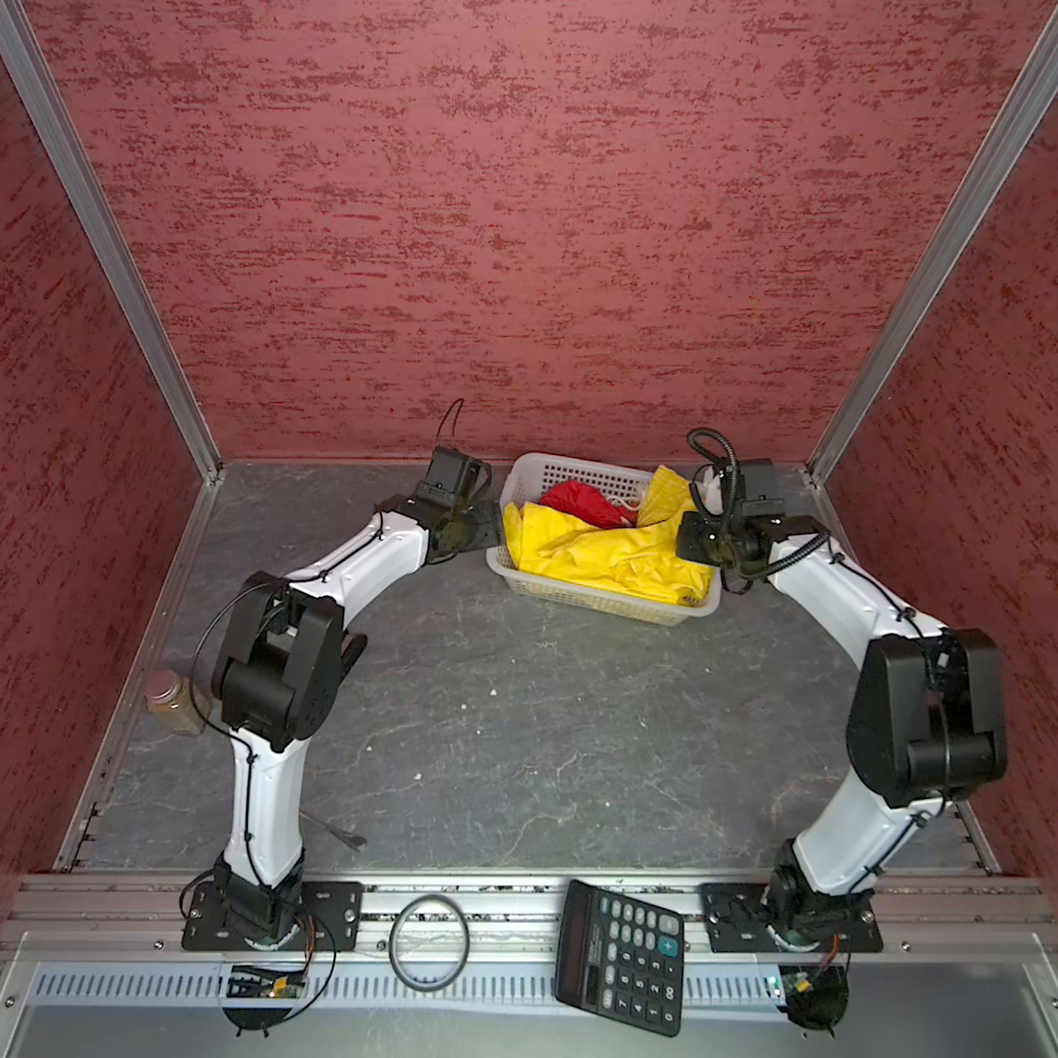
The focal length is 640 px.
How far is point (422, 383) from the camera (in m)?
1.122
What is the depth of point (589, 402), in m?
1.160
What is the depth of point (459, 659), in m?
0.974
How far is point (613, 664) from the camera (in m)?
0.976
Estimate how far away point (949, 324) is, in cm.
94.5
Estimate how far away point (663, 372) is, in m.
1.102
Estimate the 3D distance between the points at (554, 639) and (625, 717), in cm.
15.8
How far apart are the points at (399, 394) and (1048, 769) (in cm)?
105.5
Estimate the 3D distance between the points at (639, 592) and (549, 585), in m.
0.134
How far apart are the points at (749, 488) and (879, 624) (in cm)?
25.2
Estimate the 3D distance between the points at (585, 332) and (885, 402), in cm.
53.8
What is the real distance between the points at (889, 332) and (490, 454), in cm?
70.3
